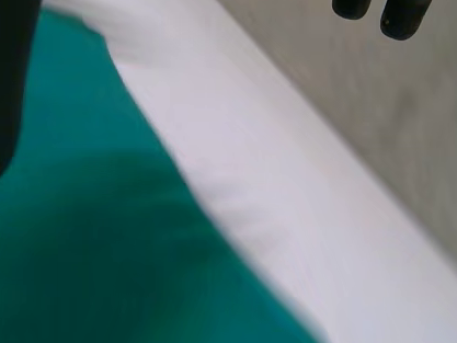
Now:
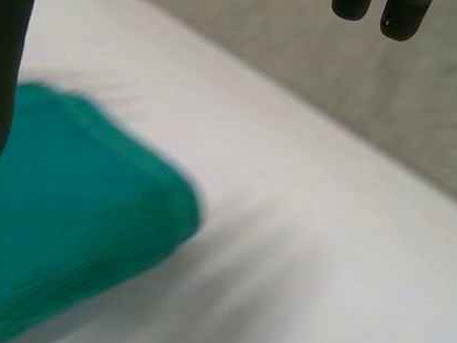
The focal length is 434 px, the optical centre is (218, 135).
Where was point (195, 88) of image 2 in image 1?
[219, 63]
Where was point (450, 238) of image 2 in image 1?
[423, 272]
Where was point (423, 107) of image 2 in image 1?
[431, 146]
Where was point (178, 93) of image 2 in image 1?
[202, 61]
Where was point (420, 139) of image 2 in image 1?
[419, 175]
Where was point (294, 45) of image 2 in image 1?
[323, 54]
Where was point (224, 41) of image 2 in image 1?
[257, 33]
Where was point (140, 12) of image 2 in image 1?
out of view
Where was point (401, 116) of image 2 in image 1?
[407, 149]
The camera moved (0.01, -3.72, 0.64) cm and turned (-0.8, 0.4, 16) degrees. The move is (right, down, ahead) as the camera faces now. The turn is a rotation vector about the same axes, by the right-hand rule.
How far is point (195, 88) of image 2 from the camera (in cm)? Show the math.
Same point in image 1: (219, 63)
Lens distortion: small
With the camera's turn undone = (219, 63) rotated by (0.8, -0.4, -16) degrees = (195, 60)
Disparity in y = 60 - 88 = -28 px
Pixels from centre = 60 - 135 = -75 px
Depth = (focal length * move down - pixels from centre * move ahead) / disparity = (434 * (-3.72) - (-75) * 0.64) / (-28) = (-1614.48 - (-48)) / (-28) = -1566.48 / (-28) = 55.9 cm
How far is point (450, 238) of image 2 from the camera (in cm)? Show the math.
Same point in image 1: (423, 272)
Lens distortion: small
With the camera's turn undone = (423, 272) rotated by (0.8, -0.4, -16) degrees = (447, 204)
Disparity in y = 204 - 238 = -34 px
Pixels from centre = 204 - 135 = 69 px
Depth = (focal length * move down - pixels from centre * move ahead) / disparity = (434 * (-3.72) - 69 * 0.64) / (-34) = (-1614.48 - 44.16) / (-34) = -1658.64 / (-34) = 48.8 cm
